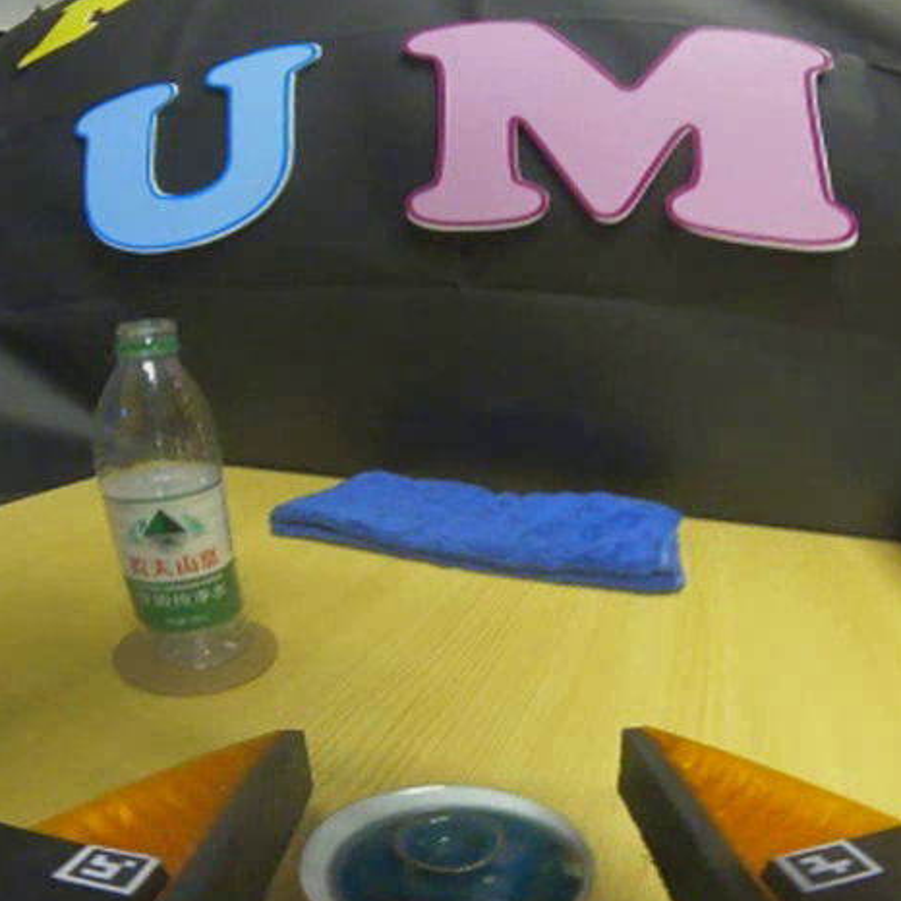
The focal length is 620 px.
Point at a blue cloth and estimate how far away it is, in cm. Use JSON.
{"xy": [592, 540], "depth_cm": 51.4}
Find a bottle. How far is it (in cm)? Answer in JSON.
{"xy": [155, 443], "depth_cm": 27.7}
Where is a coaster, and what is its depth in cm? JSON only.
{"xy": [155, 675], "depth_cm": 33.1}
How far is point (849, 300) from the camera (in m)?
0.458
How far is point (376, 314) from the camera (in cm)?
59.5
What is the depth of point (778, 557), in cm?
53.4
